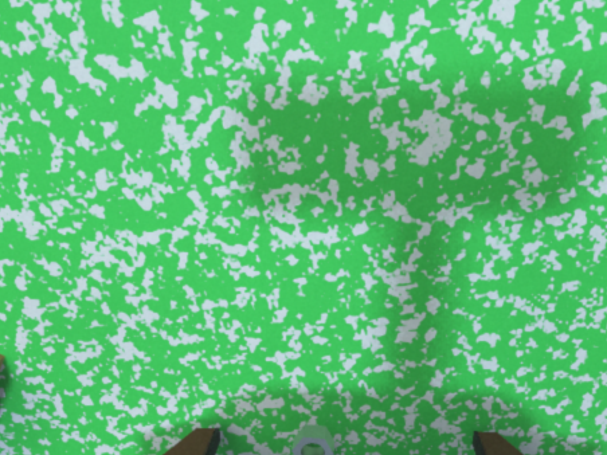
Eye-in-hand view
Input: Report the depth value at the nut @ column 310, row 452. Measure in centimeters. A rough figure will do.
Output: approx. 13 centimeters
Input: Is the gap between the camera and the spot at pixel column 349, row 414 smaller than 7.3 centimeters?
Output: nope
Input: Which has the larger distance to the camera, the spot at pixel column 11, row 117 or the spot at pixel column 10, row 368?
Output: the spot at pixel column 10, row 368
